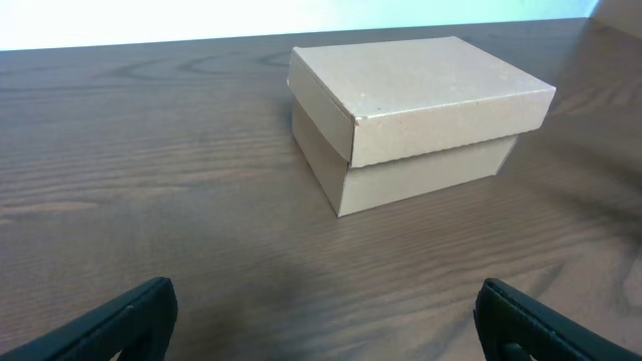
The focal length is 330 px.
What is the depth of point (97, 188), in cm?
29.3
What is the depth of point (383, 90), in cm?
24.9
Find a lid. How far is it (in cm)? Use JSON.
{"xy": [408, 98], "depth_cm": 24.2}
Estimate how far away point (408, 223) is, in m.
0.294
